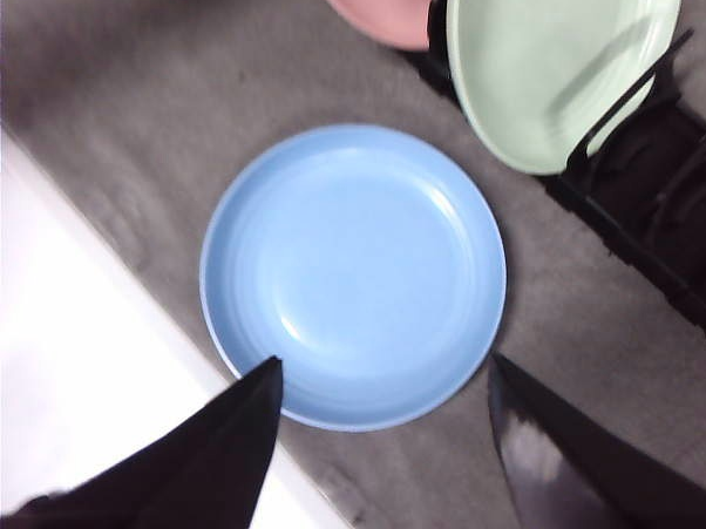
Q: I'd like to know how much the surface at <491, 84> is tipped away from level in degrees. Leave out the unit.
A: 49
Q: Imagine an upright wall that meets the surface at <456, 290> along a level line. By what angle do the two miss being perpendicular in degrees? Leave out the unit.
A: 12
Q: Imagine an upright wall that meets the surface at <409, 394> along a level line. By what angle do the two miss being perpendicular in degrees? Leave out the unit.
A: 25
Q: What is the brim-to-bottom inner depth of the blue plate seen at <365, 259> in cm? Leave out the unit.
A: 2.1
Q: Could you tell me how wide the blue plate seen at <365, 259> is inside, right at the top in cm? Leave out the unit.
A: 18.8
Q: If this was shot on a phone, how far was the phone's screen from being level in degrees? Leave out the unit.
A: 12
